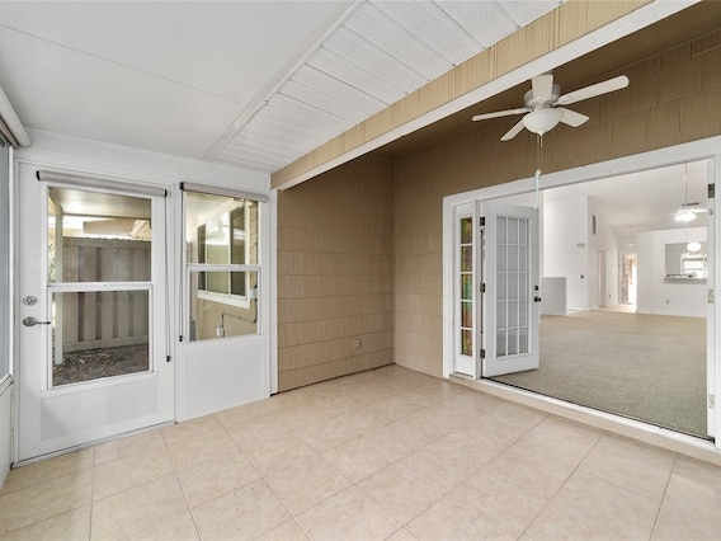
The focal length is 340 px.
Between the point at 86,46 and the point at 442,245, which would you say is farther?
the point at 442,245

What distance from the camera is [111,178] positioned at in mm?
2856

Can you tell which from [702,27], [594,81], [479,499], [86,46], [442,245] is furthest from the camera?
[442,245]

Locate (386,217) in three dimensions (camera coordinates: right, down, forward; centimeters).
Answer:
(38, -75, 483)

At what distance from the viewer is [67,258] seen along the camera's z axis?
272 centimetres

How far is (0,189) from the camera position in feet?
7.70

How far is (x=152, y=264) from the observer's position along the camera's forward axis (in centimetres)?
306

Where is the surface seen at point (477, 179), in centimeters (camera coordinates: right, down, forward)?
(135, -104, 385)

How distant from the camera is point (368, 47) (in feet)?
5.40

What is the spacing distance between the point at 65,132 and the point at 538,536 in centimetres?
408

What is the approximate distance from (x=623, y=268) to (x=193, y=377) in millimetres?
15412

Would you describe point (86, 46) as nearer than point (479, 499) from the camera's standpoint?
Yes

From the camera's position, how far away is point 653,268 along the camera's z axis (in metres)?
10.1

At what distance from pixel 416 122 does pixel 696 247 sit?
38.7 ft

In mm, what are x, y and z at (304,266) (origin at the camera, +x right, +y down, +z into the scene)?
(-662, -51, 3997)

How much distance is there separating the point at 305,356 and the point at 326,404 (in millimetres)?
722

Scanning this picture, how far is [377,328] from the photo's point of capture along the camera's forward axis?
4715 mm

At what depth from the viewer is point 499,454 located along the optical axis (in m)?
2.48

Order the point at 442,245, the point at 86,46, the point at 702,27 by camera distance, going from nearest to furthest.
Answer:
the point at 86,46
the point at 702,27
the point at 442,245

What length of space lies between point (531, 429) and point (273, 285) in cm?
283

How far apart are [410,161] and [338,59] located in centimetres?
310

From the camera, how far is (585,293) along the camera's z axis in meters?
9.98

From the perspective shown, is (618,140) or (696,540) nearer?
(696,540)
